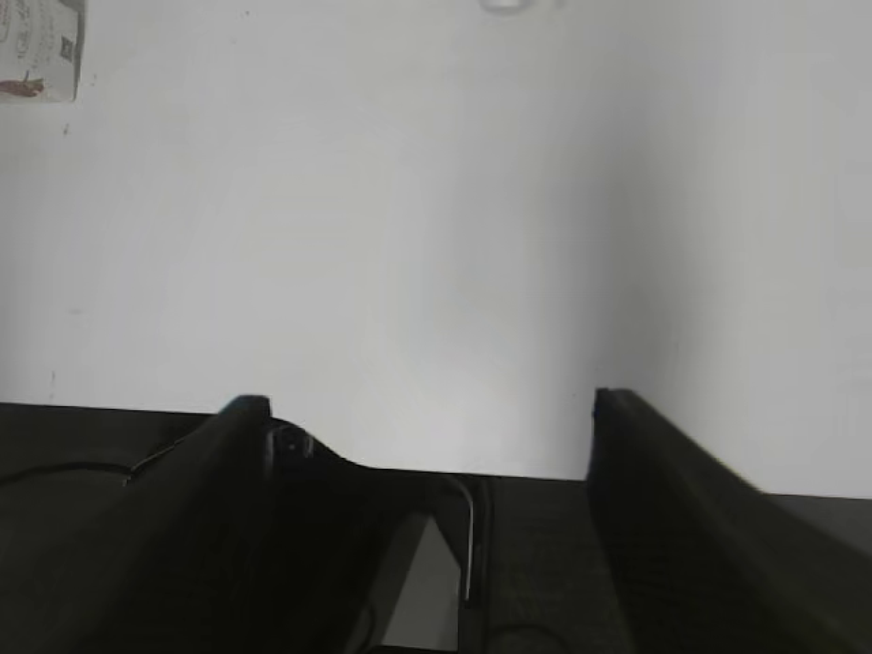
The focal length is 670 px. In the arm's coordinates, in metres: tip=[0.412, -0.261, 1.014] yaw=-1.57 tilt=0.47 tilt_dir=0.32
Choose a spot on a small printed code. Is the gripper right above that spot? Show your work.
Small printed code: at (68, 48)
Spot straight below the gripper: (492, 357)
Gap right in the picture ~ -0.232 m
Gap up in the picture ~ 0.170 m
Picture right, in the arm's axes = (cos(yaw), sin(yaw)) = (cos(-1.57), sin(-1.57)) = (0.001, -1.000)
Picture up, in the arm's axes = (-sin(yaw), cos(yaw)) = (1.000, 0.001)
Move = gap right * picture right + gap up * picture up = -0.232 * (0.001, -1.000) + 0.170 * (1.000, 0.001) = (0.170, 0.232) m
New position = tip + move = (0.412, -0.261) + (0.170, 0.232) = (0.582, -0.029) m
Distance to move = sqrt(0.170**2 + 0.232**2) = 0.288 m
Lined up (within 0.02 m)? 0.288 >= 0.02, so no
